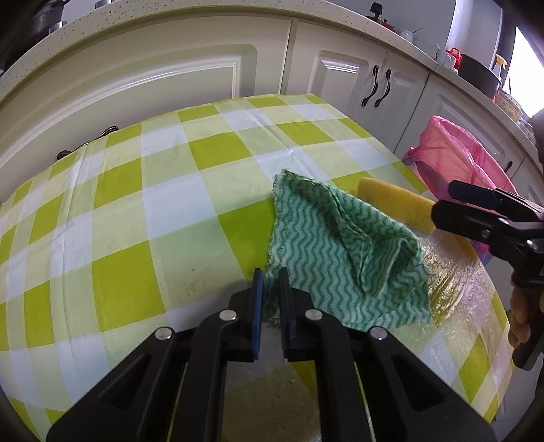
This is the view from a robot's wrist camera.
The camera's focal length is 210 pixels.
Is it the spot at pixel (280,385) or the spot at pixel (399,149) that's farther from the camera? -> Looks like the spot at pixel (399,149).
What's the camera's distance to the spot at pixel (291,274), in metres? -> I'd estimate 0.132m.
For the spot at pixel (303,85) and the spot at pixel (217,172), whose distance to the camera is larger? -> The spot at pixel (303,85) is farther.
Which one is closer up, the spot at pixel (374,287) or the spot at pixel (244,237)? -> The spot at pixel (374,287) is the nearer one.
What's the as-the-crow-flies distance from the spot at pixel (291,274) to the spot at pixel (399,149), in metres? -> About 0.856m apart.
